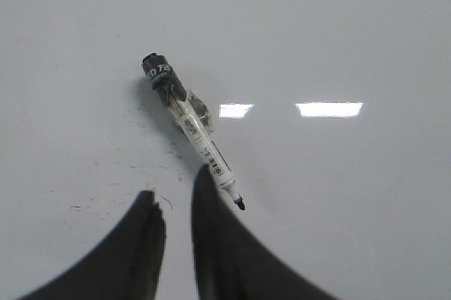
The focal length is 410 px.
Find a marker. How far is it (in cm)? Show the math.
Pixel: (189, 110)
Endpoints: (149, 54), (235, 180)
Span in the image = sqrt((235 - 149)^2 + (180 - 54)^2) = 153 px
Actual span: about 11.5 cm
Distance from the camera = focal length * actual span / span in the image = 410 * 11.5 / 153 = 30.8 cm
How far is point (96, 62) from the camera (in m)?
0.343
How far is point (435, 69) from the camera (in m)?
0.331
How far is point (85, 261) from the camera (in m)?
0.081
